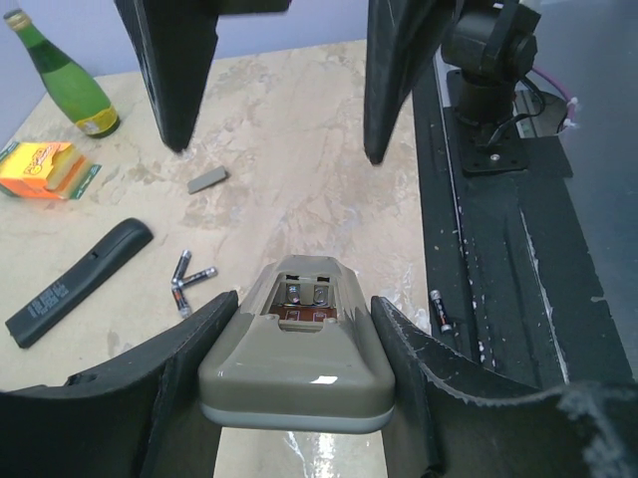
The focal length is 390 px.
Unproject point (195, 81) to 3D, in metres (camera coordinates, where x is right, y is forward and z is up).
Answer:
(-0.059, 0.177, 0.074)

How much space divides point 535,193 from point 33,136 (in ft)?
2.593

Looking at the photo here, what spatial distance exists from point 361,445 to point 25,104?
82.9cm

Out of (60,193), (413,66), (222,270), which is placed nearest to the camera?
(413,66)

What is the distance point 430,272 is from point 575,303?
0.128 meters

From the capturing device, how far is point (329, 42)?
694mm

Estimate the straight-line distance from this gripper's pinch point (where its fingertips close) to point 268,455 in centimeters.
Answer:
23.2

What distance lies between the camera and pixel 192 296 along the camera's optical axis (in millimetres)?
422

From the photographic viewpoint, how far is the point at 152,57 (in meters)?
0.151

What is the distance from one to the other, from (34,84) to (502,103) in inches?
32.55

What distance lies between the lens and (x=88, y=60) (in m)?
0.783

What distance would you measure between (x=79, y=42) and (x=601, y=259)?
0.930 metres

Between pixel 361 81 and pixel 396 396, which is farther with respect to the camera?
pixel 361 81

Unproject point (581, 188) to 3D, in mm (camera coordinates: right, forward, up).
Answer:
(267, 401, 56)

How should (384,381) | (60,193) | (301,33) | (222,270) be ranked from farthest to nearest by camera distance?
(301,33) > (60,193) > (222,270) > (384,381)

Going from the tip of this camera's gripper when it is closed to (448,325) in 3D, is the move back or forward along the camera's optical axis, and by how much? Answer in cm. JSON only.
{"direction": "forward", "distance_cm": 21.0}

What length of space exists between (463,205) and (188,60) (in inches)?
13.10

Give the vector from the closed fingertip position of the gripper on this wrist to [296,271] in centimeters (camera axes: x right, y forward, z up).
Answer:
(-0.4, 1.8, 1.2)

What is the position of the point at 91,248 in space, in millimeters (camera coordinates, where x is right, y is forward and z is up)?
(-299, 492, -8)

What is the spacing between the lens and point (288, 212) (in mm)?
466

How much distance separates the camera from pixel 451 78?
1.792 feet

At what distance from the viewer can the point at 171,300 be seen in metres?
0.425

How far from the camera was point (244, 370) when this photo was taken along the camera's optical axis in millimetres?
88

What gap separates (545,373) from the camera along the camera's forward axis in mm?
311

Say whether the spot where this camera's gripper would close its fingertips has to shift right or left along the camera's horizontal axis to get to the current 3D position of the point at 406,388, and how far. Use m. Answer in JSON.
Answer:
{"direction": "right", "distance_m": 0.027}

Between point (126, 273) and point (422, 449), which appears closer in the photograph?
point (422, 449)

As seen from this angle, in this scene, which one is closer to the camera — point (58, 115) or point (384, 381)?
point (384, 381)
